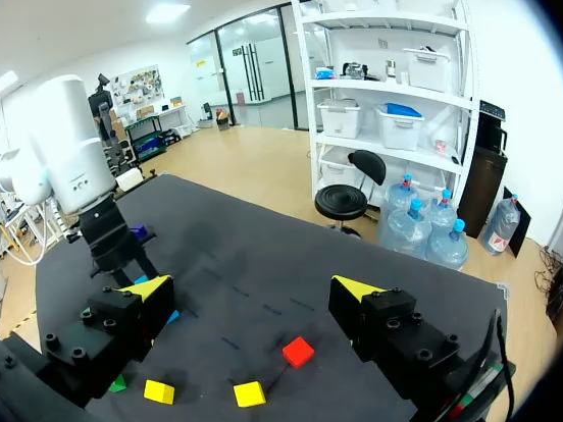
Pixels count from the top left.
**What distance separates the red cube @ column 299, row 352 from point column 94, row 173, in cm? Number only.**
34.9

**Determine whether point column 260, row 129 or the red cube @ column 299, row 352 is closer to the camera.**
red cube @ column 299, row 352

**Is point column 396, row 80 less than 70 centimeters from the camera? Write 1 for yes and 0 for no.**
0

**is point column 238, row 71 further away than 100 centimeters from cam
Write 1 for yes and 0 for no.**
1

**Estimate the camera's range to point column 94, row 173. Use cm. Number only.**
19.6

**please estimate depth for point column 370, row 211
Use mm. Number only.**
1566

